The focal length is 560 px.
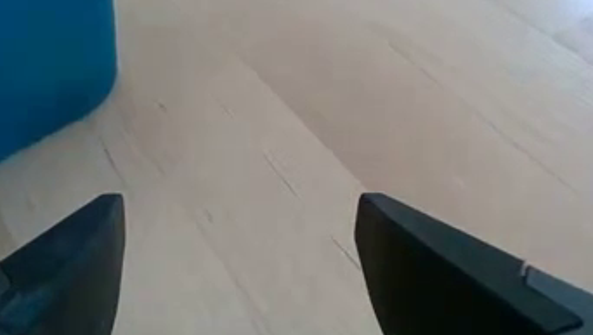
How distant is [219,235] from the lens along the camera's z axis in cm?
15.8

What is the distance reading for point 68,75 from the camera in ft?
0.531

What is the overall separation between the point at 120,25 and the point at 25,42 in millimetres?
73

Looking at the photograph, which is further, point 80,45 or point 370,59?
point 370,59

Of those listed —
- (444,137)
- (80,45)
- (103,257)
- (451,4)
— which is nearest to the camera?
(103,257)

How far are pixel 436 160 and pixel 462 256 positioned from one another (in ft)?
0.316

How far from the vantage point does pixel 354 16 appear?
21.6cm

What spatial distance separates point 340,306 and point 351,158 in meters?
0.047

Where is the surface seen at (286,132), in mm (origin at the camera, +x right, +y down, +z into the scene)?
(-4, -11, 181)

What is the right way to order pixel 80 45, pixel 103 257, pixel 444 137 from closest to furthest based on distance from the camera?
pixel 103 257 → pixel 80 45 → pixel 444 137

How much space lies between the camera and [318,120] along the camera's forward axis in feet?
0.605

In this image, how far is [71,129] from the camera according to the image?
0.178 metres

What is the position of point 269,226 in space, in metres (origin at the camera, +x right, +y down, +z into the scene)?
(-0.008, 0.016, 0.161)

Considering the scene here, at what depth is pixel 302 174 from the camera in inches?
6.76

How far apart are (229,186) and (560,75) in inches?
4.57

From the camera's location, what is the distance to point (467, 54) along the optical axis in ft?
0.670

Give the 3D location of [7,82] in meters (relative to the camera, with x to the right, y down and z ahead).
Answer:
(-0.082, -0.024, 0.147)

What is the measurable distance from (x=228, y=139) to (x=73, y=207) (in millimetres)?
52

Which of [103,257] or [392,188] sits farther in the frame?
[392,188]

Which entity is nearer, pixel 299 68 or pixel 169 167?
pixel 169 167

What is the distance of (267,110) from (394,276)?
101mm

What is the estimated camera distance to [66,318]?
0.228 feet

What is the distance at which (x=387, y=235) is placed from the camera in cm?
9.7
